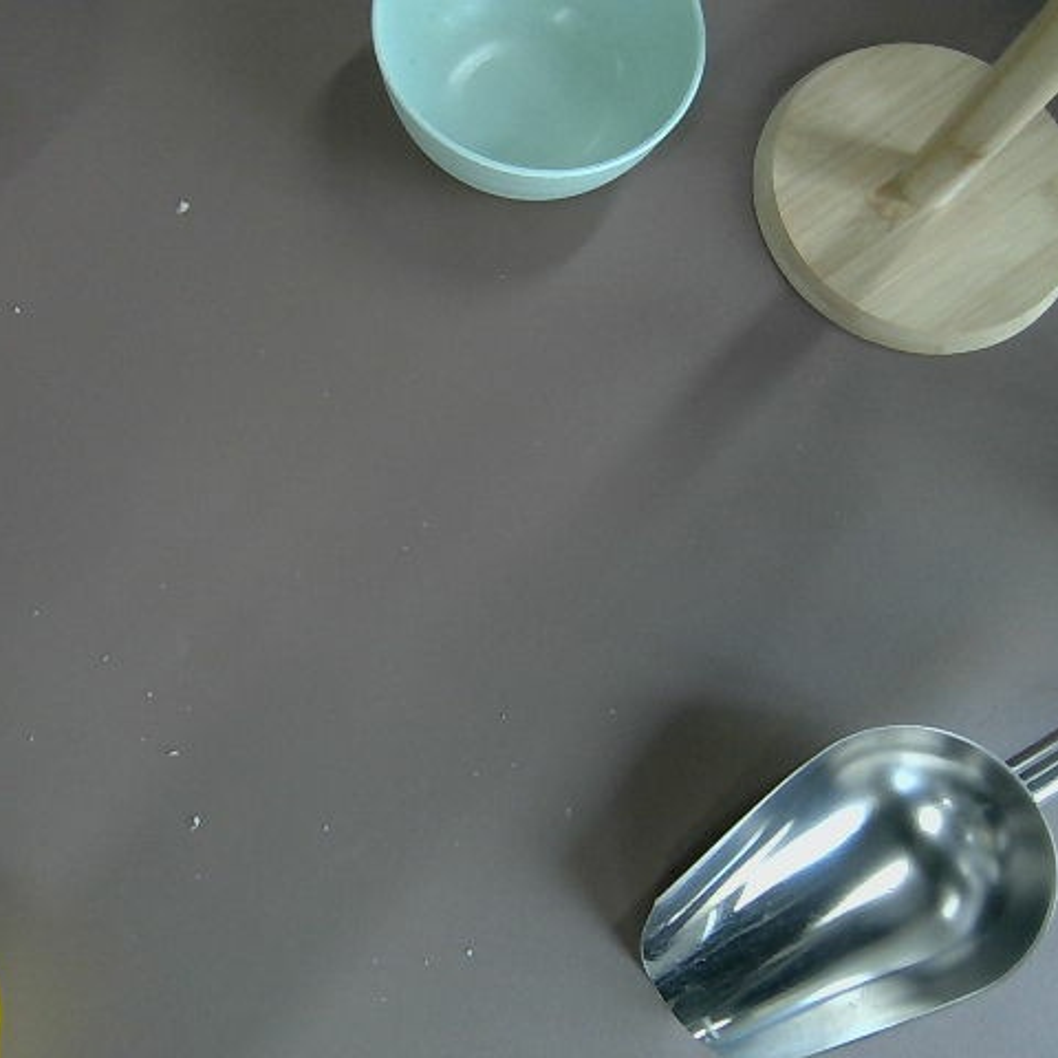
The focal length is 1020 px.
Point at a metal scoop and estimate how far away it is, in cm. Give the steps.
Location: (860, 882)
Opposite edges: (860, 731), (960, 1000)
Size in pixels = √((960 - 860)² + (1000 - 731)²) = 287 px
Physical size ≈ 9.8 cm
Distance = focal length × physical size / size in pixels = 1020 × 9.8 / 287 = 34.8 cm
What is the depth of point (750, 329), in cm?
44.3
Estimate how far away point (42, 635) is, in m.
0.395
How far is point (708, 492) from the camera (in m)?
0.426
